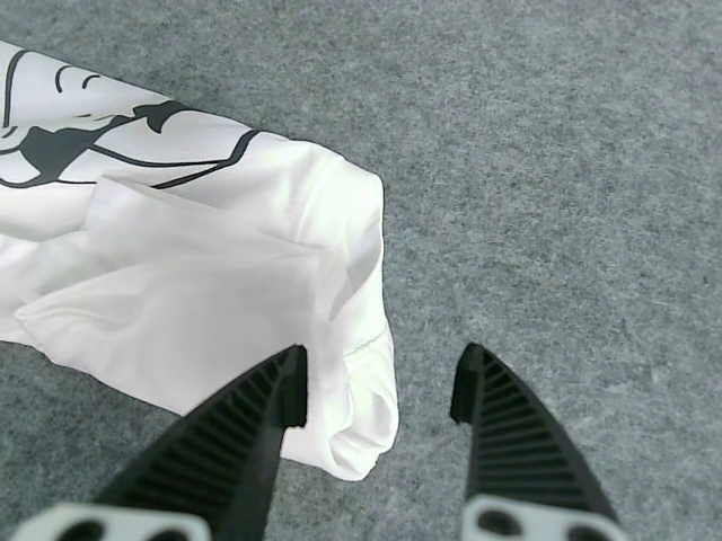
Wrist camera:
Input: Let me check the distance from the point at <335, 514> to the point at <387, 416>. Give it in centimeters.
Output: 4.7 cm or so.
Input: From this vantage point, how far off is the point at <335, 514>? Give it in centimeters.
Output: 19.3 cm or so.
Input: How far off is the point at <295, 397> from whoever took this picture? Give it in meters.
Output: Somewhere near 0.115 m.
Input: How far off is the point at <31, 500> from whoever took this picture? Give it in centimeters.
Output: 19.4 cm, roughly.
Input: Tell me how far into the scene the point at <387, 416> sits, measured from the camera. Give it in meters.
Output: 0.179 m from the camera.
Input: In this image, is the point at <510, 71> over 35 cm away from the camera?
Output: no
